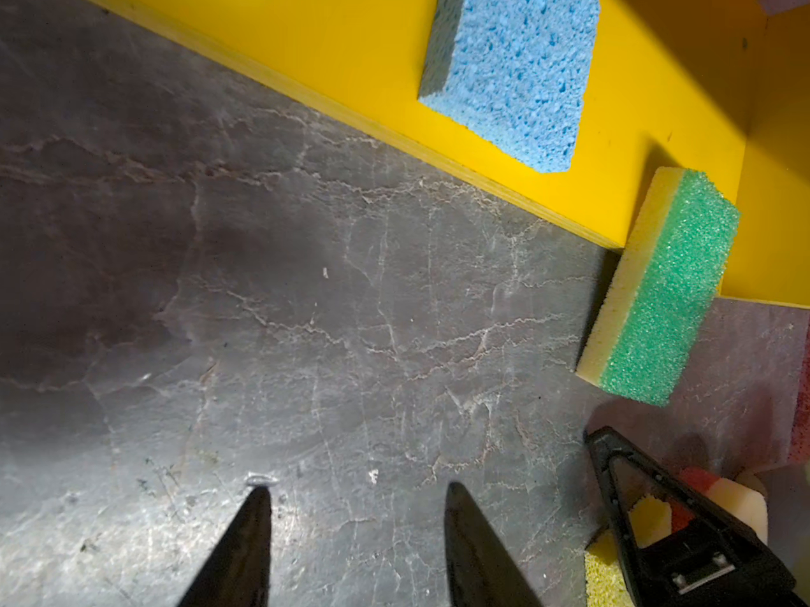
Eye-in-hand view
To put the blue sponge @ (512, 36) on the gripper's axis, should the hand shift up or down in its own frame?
up
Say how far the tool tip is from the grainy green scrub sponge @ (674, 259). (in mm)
about 223 mm
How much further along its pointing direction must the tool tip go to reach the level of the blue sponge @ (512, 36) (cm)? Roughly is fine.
about 11 cm
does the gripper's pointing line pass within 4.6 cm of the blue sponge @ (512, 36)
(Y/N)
N
